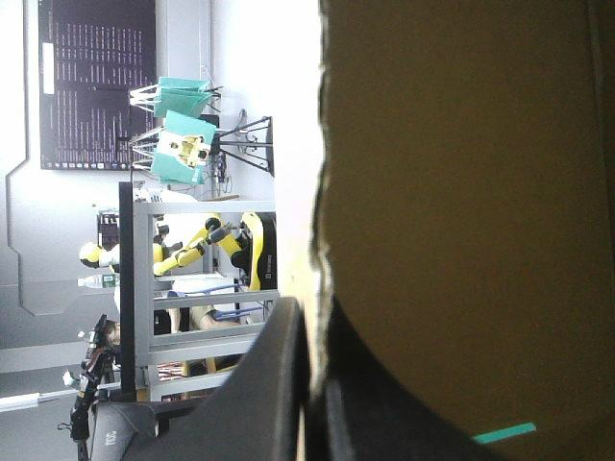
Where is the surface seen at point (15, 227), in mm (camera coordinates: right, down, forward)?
(-2829, 199, 4727)

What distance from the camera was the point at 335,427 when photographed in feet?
0.214

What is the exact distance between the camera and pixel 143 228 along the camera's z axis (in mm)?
1967

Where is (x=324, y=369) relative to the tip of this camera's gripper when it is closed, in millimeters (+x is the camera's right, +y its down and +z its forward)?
(2, -2, -35)

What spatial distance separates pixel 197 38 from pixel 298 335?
5362 mm

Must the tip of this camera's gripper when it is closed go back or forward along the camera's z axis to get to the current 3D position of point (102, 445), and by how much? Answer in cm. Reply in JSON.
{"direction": "forward", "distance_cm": 150.1}

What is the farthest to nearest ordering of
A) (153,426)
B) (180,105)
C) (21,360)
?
(21,360)
(180,105)
(153,426)

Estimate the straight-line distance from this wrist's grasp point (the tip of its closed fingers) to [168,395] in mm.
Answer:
2371

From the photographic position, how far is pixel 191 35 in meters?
5.015

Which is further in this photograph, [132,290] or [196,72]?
[196,72]

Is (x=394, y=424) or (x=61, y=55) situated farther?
(x=61, y=55)

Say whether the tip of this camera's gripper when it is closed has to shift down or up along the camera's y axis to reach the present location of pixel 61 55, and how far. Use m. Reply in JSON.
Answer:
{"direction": "up", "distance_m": 1.567}

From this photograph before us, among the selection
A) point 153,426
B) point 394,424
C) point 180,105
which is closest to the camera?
point 394,424

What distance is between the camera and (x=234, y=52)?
15.213ft

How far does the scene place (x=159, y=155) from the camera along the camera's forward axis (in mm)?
3184

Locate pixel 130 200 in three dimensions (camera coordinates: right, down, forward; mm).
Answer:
(-674, -26, 1858)

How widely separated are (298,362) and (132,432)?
1.829 metres

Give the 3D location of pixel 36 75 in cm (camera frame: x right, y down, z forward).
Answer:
(-266.4, -131.9, 480.4)

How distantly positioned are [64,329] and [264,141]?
2995mm

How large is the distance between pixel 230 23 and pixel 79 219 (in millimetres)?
2480

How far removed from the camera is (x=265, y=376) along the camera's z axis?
0.080m

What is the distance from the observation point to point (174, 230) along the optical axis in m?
3.697

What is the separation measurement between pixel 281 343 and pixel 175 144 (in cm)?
326.5

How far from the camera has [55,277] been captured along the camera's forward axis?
478.4 cm

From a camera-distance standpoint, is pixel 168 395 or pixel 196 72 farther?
pixel 196 72

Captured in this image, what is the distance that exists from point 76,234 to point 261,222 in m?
2.474

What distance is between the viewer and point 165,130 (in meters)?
3.191
